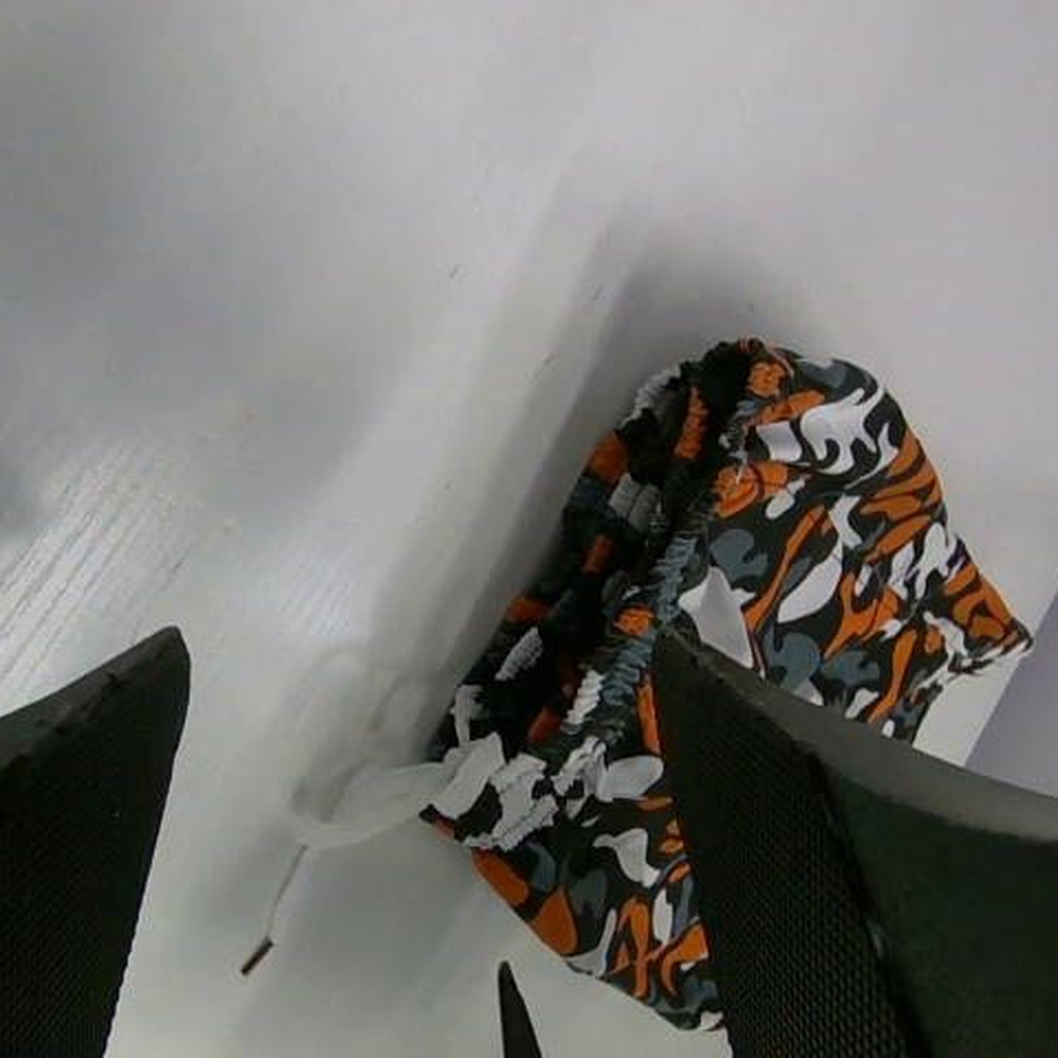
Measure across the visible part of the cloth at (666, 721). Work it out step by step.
Real span ≈ 21.6 cm
Endpoints: (514, 907), (909, 428)
Span in the image = √((909 − 514)² + (907 − 428)²) = 621 px
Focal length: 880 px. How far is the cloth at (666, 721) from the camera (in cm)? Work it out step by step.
Distance from the camera = focal length × real span ÷ span in the image = 880 × 21.6 ÷ 621 = 30.6 cm
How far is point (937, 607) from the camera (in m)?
0.493
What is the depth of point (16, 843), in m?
0.086
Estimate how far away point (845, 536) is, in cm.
37.2
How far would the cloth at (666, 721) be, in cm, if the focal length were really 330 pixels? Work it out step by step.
Distance from the camera = focal length × real span ÷ span in the image = 330 × 21.6 ÷ 621 = 11.5 cm
